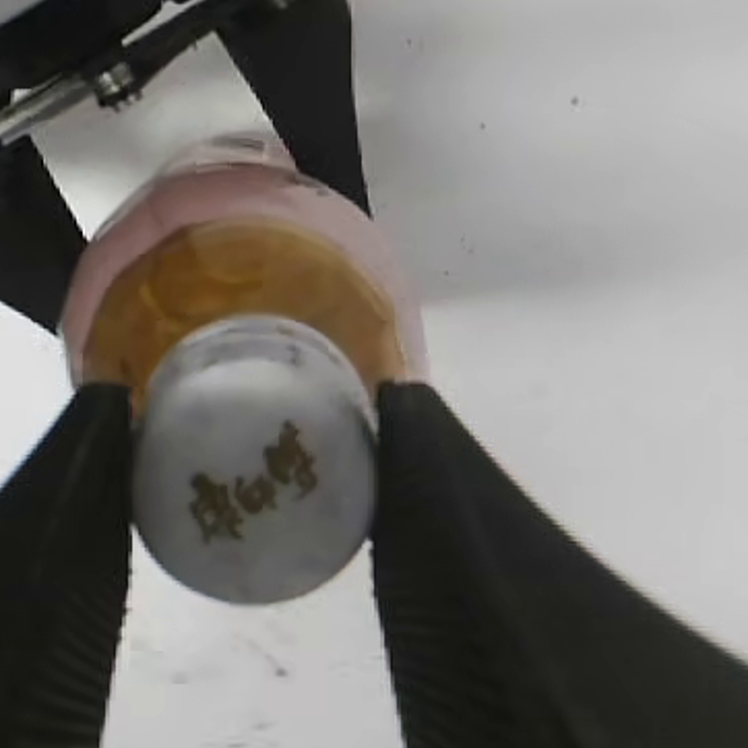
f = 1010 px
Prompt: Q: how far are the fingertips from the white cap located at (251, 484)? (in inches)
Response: ~0.3 inches

